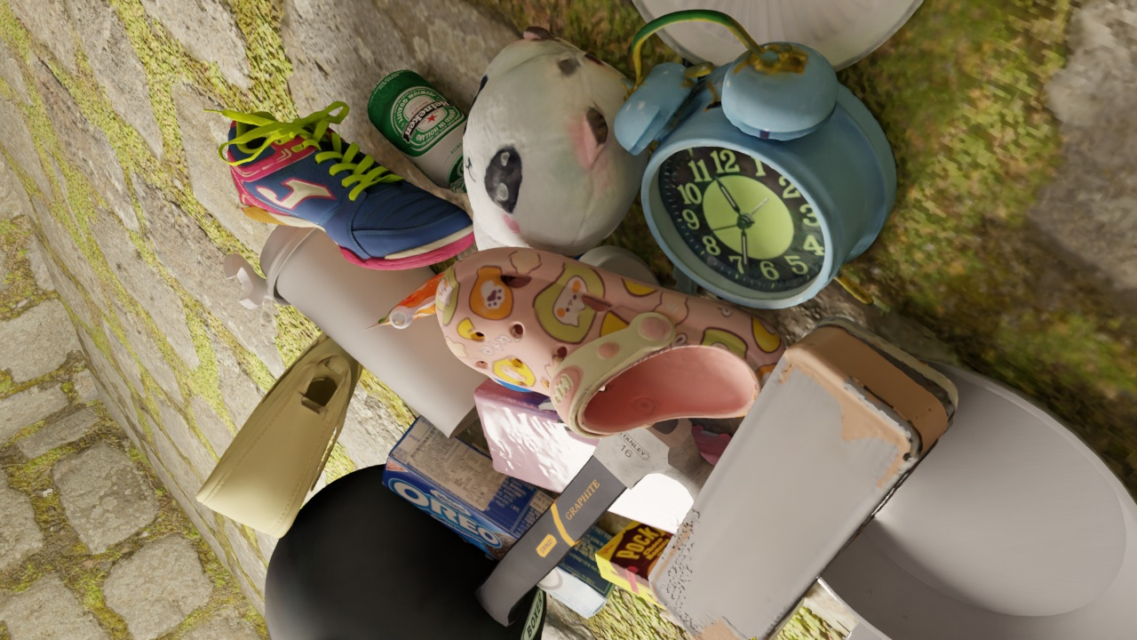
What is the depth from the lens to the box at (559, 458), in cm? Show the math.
Opposite edges: (474, 398), (708, 476)
Real size parallel to the image plane ≈ 18.4 cm
Size in the image = √((708 - 474)² + (476 - 398)²) = 247 px
Focal length ≈ 820 px
Distance = focal length · real size / size in the image = 820 · 18.4 / 247 = 61.1 cm
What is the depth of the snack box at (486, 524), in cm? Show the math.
Opposite edges: (396, 443), (613, 586)
Real size parallel to the image plane ≈ 23.0 cm
Size in the image = √((613 - 396)² + (586 - 443)²) = 260 px
Distance = focal length · real size / size in the image = 820 · 23.0 / 260 = 72.5 cm
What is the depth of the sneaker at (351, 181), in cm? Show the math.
Opposite edges: (209, 110), (471, 225)
Real size parallel to the image plane ≈ 20.3 cm
Size in the image = √((471 - 209)² + (225 - 110)²) = 286 px
Distance = focal length · real size / size in the image = 820 · 20.3 / 286 = 58.2 cm
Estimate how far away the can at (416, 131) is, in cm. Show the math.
Opposite edges: (368, 100), (465, 191)
Real size parallel to the image plane ≈ 9.8 cm
Size in the image = √((465 - 368)² + (191 - 100)²) = 133 px
Distance = focal length · real size / size in the image = 820 · 9.8 / 133 = 60.4 cm
